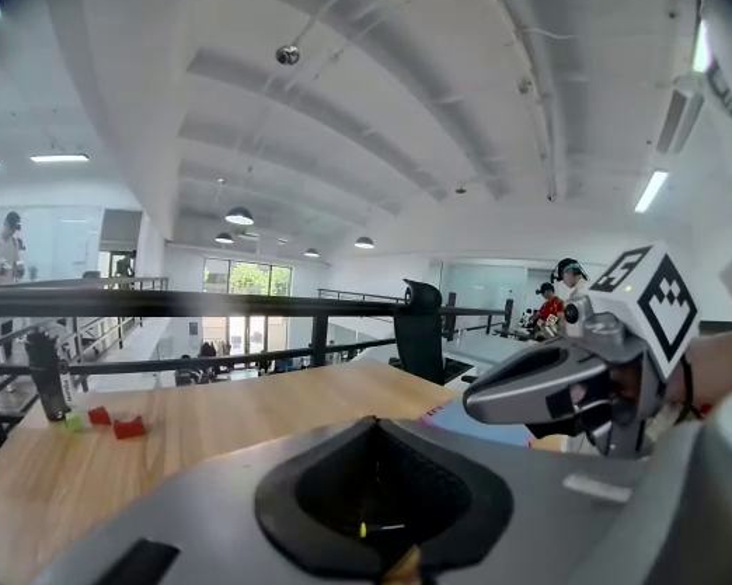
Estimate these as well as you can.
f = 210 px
Measured in 3D, the distance from the spot at pixel x=313, y=188 to the spot at pixel x=303, y=323 is 3.69 m.
The spot at pixel x=377, y=328 lies at roughly 5.90 m from the camera.
From the camera's viewpoint, the farther of the spot at pixel x=313, y=188 and the spot at pixel x=310, y=124 is the spot at pixel x=313, y=188.
Seen from the camera, the spot at pixel x=283, y=135 lies at a depth of 3.36 m.
Seen from the camera, the spot at pixel x=289, y=230 lies at a depth of 6.49 m.
The spot at pixel x=303, y=323 appears at a camera distance of 5.98 m.
The Euclidean distance from the spot at pixel x=303, y=372 to the spot at pixel x=283, y=135 measures 4.36 m.
The spot at pixel x=377, y=328 lies at a distance from the spot at pixel x=310, y=124 of about 4.99 m.
